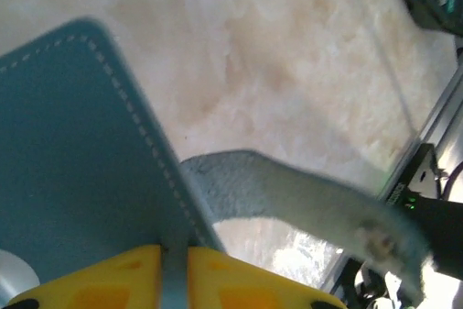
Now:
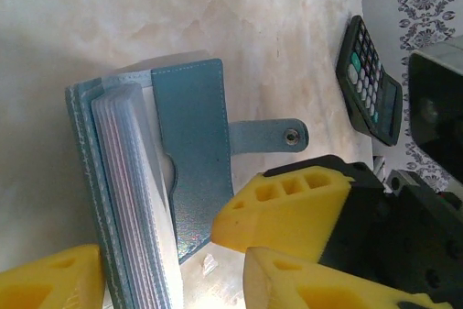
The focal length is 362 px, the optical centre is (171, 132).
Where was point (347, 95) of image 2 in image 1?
out of view
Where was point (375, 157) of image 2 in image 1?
[462, 49]
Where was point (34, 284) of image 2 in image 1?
on the gripper
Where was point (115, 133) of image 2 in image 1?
out of view
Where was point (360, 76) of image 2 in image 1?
out of view
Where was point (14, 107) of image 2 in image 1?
out of view
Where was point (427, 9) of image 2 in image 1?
out of view
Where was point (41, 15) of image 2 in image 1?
out of view
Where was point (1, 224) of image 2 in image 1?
out of view
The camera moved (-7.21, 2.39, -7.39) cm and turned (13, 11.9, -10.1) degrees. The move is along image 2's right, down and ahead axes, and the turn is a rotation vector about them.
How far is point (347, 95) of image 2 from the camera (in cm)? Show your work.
In image 1: out of view, so can't triangulate
Depth by eye: about 43.7 cm
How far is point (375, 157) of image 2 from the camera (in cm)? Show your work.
In image 1: (462, 49)
Lens distortion: small
Without the rotation = (462, 49) rotated by (-13, -11.9, 10.1) degrees = (354, 176)
Parallax in x = 354 - 375 = -21 px
Pixels from centre = 354 - 171 = 183 px
Depth = (focal length * move right - pixels from centre * move ahead) / parallax = (362 * (-7.21) - 183 * (-7.39)) / (-21) = (-2610.02 - (-1352.37)) / (-21) = -1257.65 / (-21) = 59.9 cm
